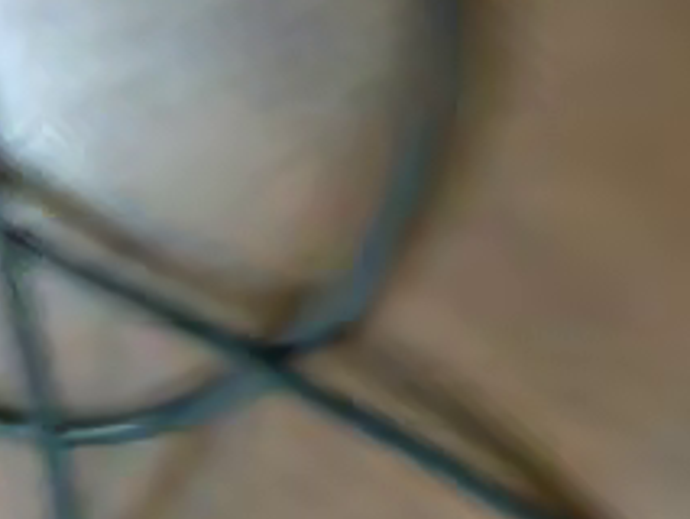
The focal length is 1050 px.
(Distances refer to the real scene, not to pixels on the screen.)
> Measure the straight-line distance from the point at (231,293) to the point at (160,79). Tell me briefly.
1.2 inches or so.
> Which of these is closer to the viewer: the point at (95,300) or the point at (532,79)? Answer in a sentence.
The point at (532,79) is in front.
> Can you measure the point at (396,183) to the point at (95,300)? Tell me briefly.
approx 2.1 inches
